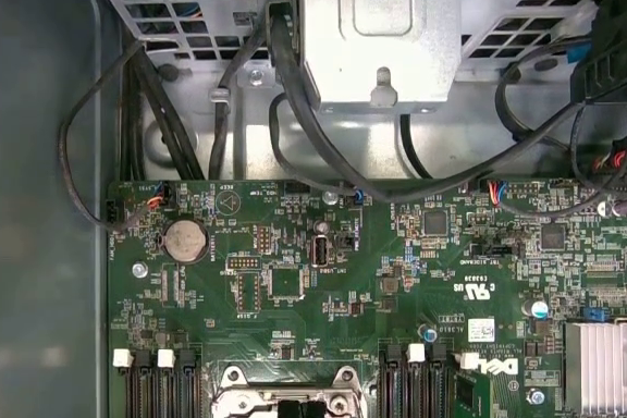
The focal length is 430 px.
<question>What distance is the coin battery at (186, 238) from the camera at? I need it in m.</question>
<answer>It's roughly 0.208 m from the lens.</answer>
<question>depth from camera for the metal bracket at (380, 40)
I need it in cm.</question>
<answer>Depth: 13.1 cm.</answer>
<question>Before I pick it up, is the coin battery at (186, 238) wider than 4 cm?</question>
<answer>No.</answer>
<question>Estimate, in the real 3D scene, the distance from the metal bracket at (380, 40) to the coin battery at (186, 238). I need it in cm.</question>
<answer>Just about 12.2 cm.</answer>
